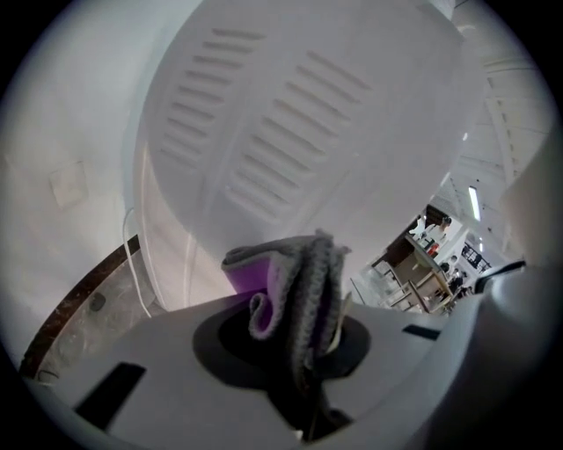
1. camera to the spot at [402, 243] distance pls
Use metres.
1.57
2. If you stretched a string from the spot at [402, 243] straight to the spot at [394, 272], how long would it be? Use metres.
0.47
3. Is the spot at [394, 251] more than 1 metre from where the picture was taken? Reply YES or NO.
YES.
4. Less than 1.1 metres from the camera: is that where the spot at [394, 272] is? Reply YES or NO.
NO.
